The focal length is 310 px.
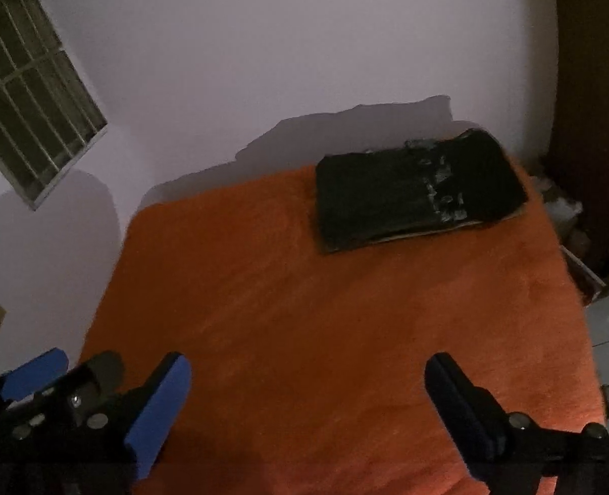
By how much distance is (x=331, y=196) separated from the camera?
82.0 cm

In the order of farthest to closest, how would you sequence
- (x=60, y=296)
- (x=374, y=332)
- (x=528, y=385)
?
(x=60, y=296) → (x=374, y=332) → (x=528, y=385)

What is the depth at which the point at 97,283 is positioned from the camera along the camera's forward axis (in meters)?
1.053

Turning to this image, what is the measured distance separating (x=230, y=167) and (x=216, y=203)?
0.911 feet

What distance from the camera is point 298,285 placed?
774mm

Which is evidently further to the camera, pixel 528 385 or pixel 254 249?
pixel 254 249

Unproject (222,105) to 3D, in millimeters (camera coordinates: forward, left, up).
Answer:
(1089, 316, 554)

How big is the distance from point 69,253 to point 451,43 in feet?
5.199

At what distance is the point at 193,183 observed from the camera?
1368 mm

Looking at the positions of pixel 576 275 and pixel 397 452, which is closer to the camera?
pixel 397 452

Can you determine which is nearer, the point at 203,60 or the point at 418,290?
the point at 418,290

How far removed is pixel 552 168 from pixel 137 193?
6.235ft

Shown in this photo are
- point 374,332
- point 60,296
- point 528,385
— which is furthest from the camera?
point 60,296

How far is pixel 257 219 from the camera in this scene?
0.979 m

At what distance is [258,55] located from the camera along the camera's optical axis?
936 millimetres

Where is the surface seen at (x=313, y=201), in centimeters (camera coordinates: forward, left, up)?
(95.7, -2.7, 14.2)

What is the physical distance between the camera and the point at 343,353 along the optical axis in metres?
0.619

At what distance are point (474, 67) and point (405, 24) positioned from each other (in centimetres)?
30.6

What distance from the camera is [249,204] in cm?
103.7

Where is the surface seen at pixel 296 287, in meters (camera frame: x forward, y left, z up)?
(0.770, 0.020, -0.098)

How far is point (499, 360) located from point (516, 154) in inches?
41.57

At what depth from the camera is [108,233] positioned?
44.59 inches

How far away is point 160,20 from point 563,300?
1.470 m
